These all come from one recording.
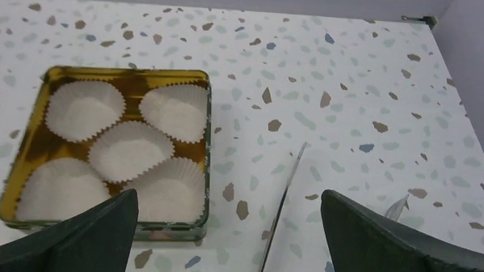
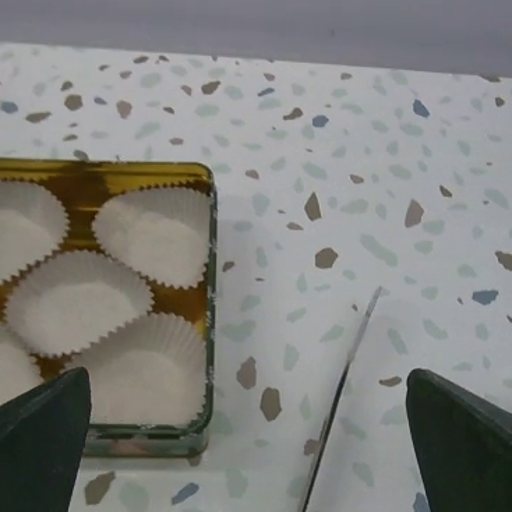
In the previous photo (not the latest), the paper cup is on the left.
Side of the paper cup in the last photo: left.
